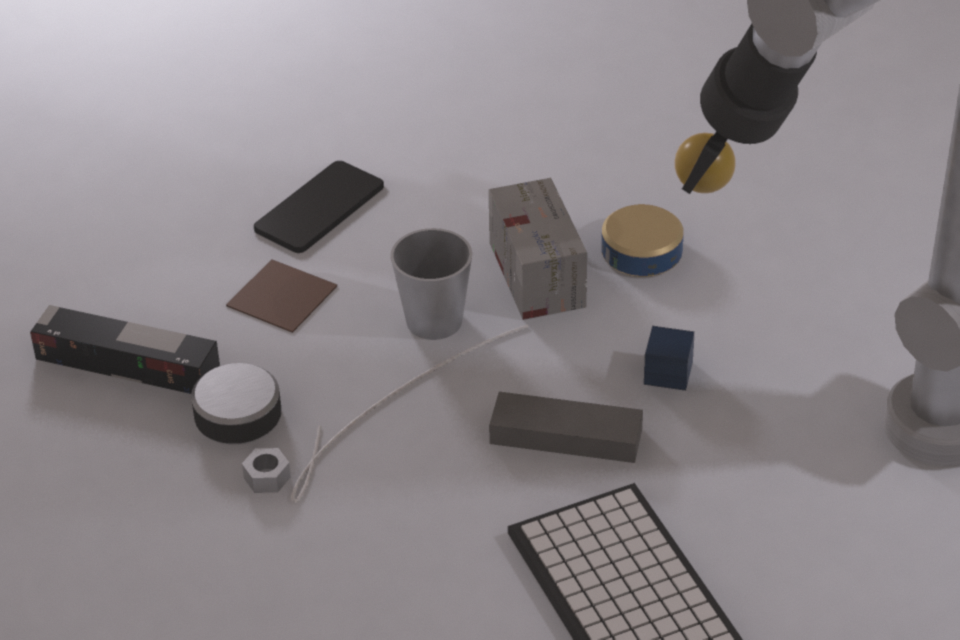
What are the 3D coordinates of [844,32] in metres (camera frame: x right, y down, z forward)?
(0.431, -0.340, 2.620)

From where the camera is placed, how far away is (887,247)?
2.325 meters

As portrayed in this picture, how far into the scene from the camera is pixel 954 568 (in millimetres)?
1991

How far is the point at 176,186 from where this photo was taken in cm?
242.6

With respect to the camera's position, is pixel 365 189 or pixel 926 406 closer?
pixel 926 406

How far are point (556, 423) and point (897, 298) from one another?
0.408 m

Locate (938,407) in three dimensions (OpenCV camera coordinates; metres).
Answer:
(0.427, 0.082, 2.063)

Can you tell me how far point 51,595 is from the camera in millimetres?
1989

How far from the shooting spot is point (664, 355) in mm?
2146

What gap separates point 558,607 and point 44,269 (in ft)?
2.347

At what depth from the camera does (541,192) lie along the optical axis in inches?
90.01

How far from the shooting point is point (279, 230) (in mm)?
2353

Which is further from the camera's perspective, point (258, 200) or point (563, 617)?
point (258, 200)

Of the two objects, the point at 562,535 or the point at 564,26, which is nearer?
the point at 562,535

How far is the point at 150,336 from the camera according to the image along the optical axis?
7.171ft

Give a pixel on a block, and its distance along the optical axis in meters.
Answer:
(669, 358), 2.145 meters

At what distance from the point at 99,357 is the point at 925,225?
2.871ft

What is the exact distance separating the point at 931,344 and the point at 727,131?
0.271 m
